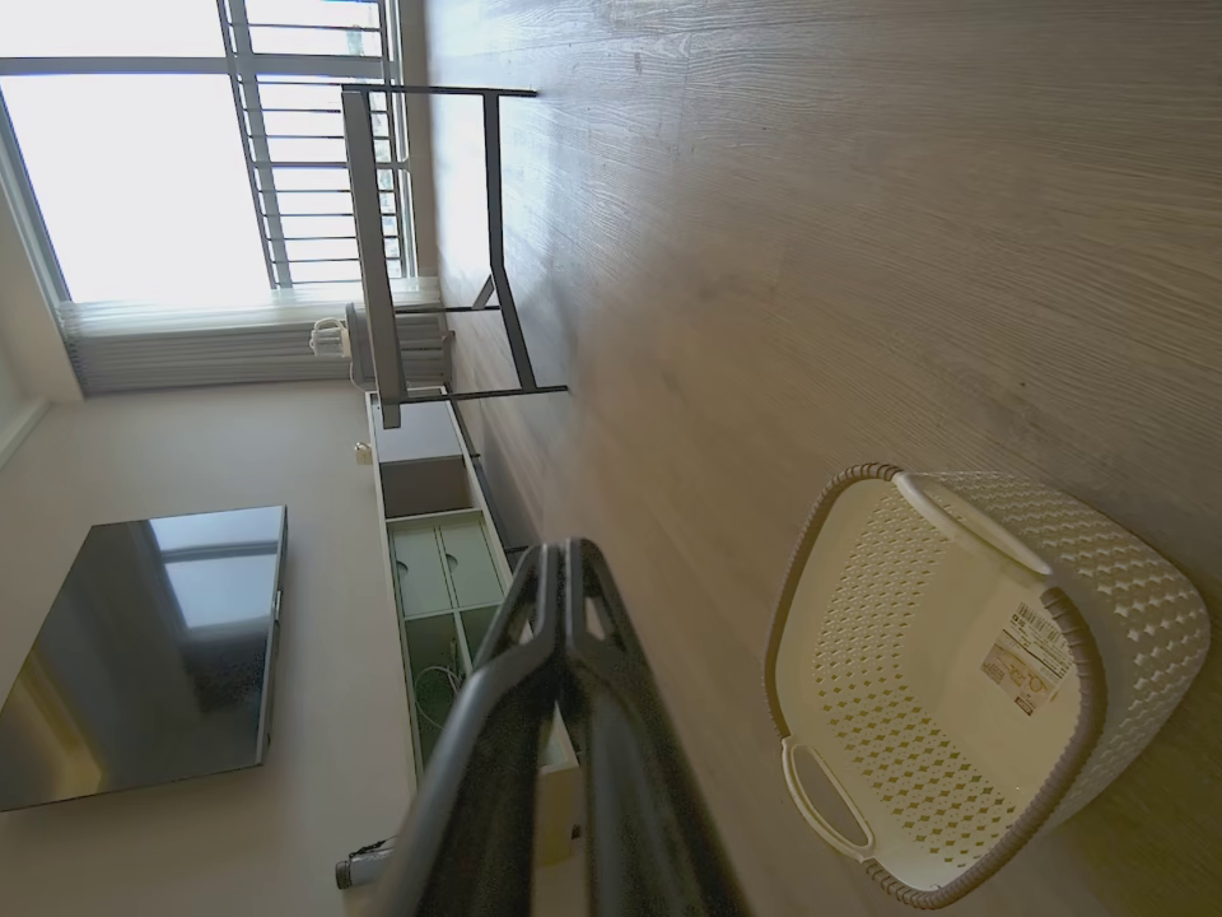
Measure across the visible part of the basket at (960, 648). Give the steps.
Actual size: about 32.5 cm
Edges: (817, 833), (1076, 500)
Size in the image = sqrt((1076 - 817)^2 + (833 - 500)^2) = 422 px
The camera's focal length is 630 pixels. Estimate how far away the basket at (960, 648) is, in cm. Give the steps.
Depth = focal length * actual size / size in the image = 630 * 32.5 / 422 = 48.5 cm
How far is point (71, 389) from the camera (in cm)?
328.7
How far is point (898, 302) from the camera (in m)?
0.580
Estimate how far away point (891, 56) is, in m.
0.556
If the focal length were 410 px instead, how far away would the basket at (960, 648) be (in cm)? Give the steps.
Depth = focal length * actual size / size in the image = 410 * 32.5 / 422 = 31.6 cm
